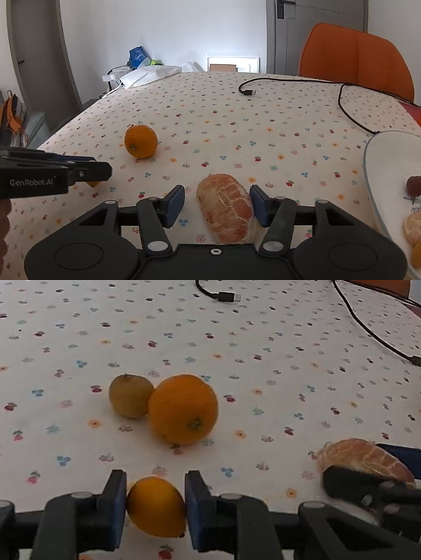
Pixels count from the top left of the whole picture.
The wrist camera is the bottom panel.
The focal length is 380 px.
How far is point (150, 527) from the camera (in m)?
0.13
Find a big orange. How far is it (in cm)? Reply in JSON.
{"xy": [183, 409], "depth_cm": 19.8}
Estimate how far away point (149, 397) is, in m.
0.22
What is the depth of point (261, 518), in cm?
9.0
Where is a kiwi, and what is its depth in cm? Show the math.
Position in the image: (131, 396)
Endpoints: (123, 417), (135, 375)
Size in pixels = √((135 − 123)² + (417 − 375)²) = 44 px
Physical size ≈ 2.6 cm
Depth = focal length × physical size ÷ size in pixels = 380 × 2.6 ÷ 44 = 22.5 cm
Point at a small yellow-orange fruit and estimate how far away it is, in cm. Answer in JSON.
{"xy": [156, 507], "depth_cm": 12.8}
